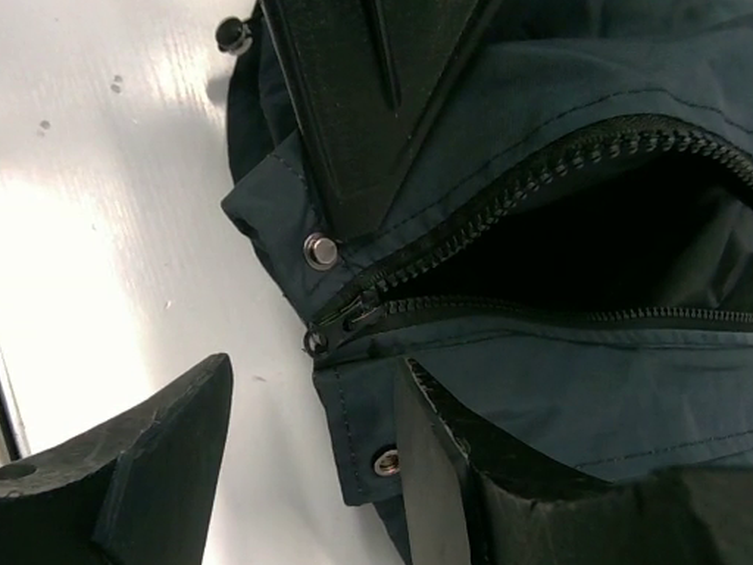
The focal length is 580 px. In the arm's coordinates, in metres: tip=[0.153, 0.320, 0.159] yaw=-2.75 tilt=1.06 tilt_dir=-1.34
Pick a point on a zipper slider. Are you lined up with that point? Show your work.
Zipper slider: at (327, 336)
Where the gripper would land if it went straight down: (246, 381)
Error right in the picture ~ 0.007 m
Error up in the picture ~ 0.009 m
Picture right, in the arm's axes = (cos(yaw), sin(yaw)) = (cos(-2.75), sin(-2.75)) = (-0.924, -0.382)
Picture up, in the arm's axes = (-sin(yaw), cos(yaw)) = (0.382, -0.924)
Move = error right * picture right + error up * picture up = 0.007 * (-0.924, -0.382) + 0.009 * (0.382, -0.924) = (-0.003, -0.011) m
Target = tip + move = (0.153, 0.320) + (-0.003, -0.011) = (0.150, 0.309) m
Length of the move = sqrt((-0.003)**2 + (-0.011)**2) = 0.011 m
Lined up (within 0.02 m)? 0.011 < 0.02, so yes
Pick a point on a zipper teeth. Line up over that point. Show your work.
Zipper teeth: at (634, 141)
Where the gripper would land if it went straight down: (246, 381)
Error right in the picture ~ 0.058 m
Error up in the picture ~ 0.045 m
Picture right, in the arm's axes = (cos(yaw), sin(yaw)) = (cos(-2.75), sin(-2.75)) = (-0.924, -0.382)
Picture up, in the arm's axes = (-sin(yaw), cos(yaw)) = (0.382, -0.924)
Move = error right * picture right + error up * picture up = 0.058 * (-0.924, -0.382) + 0.045 * (0.382, -0.924) = (-0.036, -0.064) m
Target = tip + move = (0.153, 0.320) + (-0.036, -0.064) = (0.117, 0.256) m
Length of the move = sqrt((-0.036)**2 + (-0.064)**2) = 0.073 m
Already lined up (within 0.02 m)? 0.073 >= 0.02, so no
